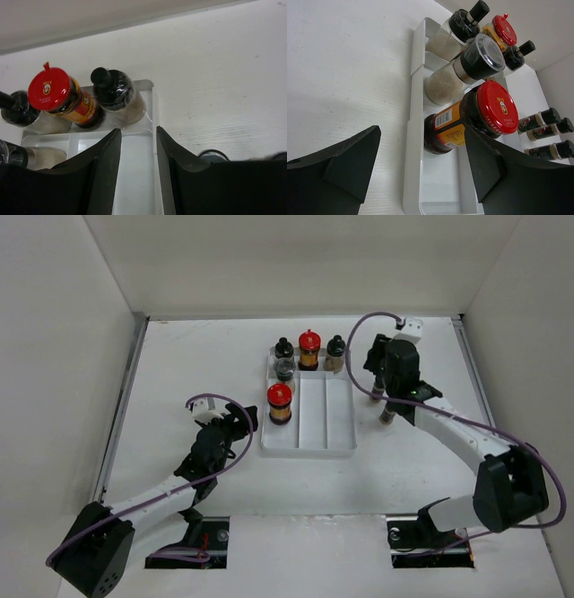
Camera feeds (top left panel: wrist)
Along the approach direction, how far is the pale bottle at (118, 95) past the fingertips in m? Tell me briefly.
The pale bottle at (118, 95) is 0.093 m ahead.

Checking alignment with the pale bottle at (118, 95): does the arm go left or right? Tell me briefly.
Easy: left.

